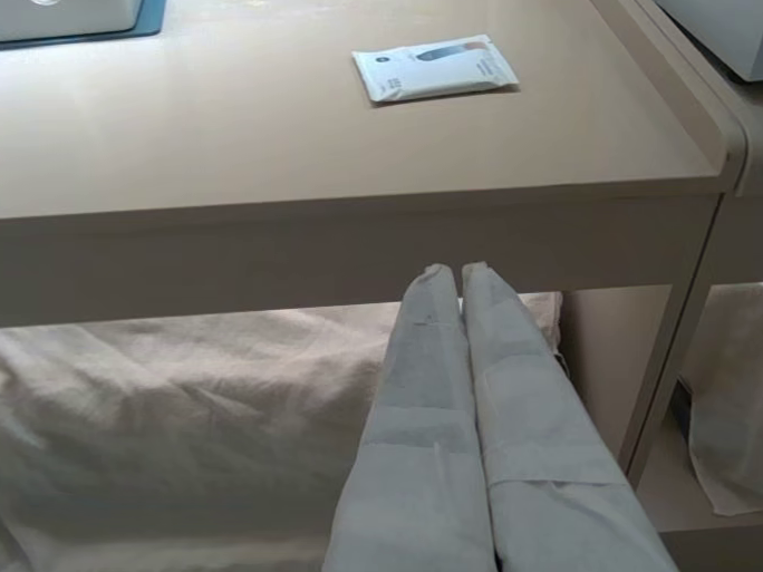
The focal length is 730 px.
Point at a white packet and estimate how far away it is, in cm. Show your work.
Location: (453, 67)
Edge pixels: (362, 78), (505, 60)
Apparent size = sqrt((505 - 362)**2 + (78 - 60)**2) = 144 px
True size ~ 12.4 cm
Depth = focal length * true size / apparent size = 730 * 12.4 / 144 = 62.9 cm
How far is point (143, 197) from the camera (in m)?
0.493
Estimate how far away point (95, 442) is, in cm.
82.9
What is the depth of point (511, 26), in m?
0.693
